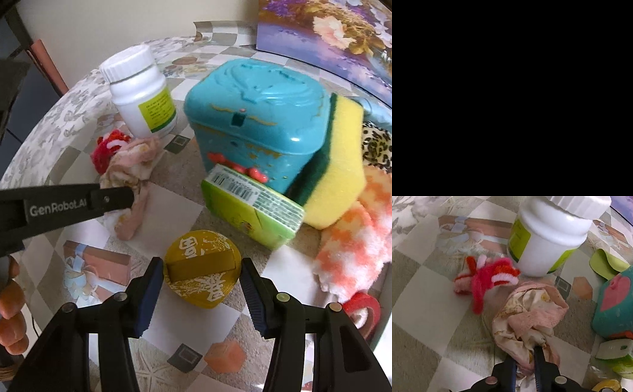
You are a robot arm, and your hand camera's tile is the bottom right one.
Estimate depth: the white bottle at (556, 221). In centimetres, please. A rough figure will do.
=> 9 cm
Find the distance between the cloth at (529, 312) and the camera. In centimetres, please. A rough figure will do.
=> 12 cm
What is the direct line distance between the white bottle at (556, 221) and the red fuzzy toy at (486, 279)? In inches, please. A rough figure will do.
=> 3 in
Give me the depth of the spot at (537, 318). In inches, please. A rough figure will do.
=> 5 in
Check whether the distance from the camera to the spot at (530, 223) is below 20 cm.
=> Yep
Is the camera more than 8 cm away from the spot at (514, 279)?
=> Yep
